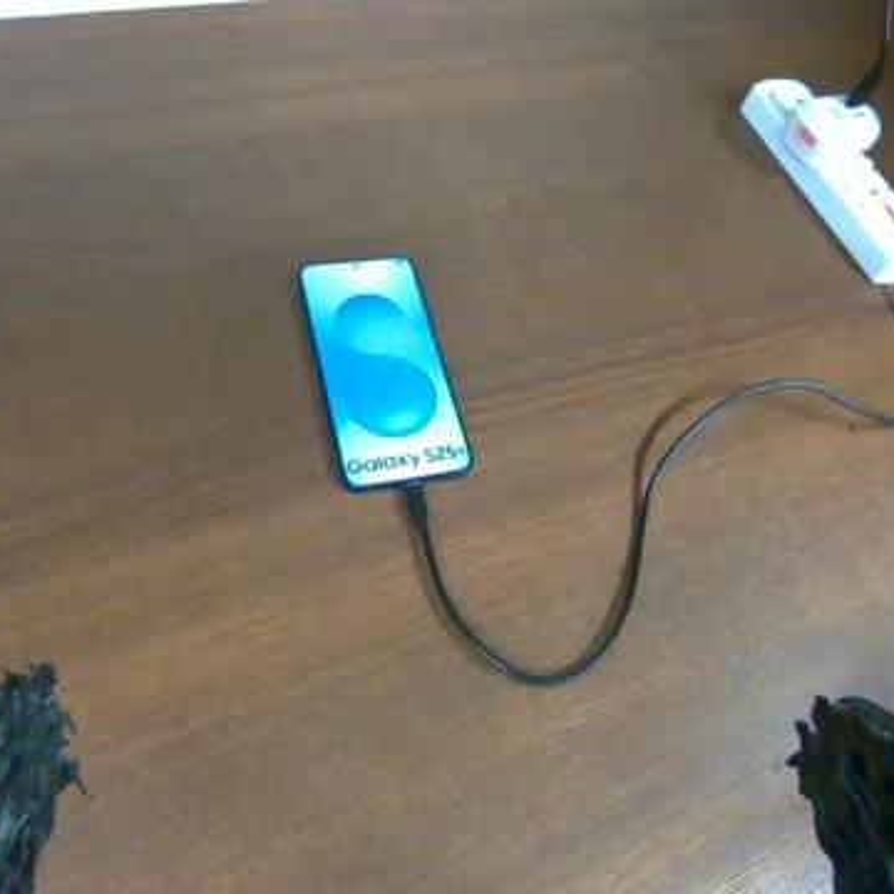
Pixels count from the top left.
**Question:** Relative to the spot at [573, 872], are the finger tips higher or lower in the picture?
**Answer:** In the picture, the finger tips appear higher than the spot at [573, 872].

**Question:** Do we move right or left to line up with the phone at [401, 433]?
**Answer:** Left.

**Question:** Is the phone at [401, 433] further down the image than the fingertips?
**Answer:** No.

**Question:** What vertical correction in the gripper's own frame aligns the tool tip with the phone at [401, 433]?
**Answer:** It's 12.4 cm down.

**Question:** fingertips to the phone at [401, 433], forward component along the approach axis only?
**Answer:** Around 34.9 cm forward.

